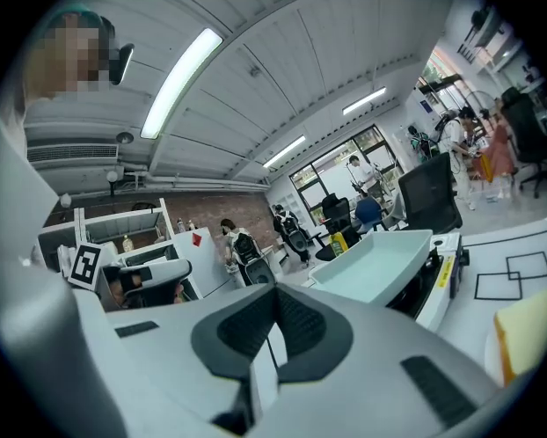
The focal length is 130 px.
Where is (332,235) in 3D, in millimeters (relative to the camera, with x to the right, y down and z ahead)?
(221, 61, 469)

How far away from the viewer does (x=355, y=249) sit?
10.79 inches

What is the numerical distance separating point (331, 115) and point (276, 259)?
3621 millimetres

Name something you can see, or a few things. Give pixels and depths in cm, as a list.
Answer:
- pan (374, 266): 22.1 cm

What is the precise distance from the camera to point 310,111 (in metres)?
2.11

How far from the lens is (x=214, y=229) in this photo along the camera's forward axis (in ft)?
8.38

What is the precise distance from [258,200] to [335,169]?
2.57m

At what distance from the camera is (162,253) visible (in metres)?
1.52

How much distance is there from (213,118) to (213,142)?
50.8cm

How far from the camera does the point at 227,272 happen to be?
1.73m

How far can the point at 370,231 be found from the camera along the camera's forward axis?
1.40 metres

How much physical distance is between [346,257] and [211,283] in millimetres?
1681

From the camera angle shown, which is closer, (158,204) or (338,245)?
(338,245)

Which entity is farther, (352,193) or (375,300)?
(352,193)

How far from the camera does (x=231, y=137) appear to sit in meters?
2.17

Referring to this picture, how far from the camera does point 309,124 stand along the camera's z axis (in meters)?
2.67

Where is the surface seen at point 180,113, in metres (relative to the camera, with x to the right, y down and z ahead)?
(-1.061, -1.194, 1.090)

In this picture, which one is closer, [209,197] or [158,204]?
[158,204]
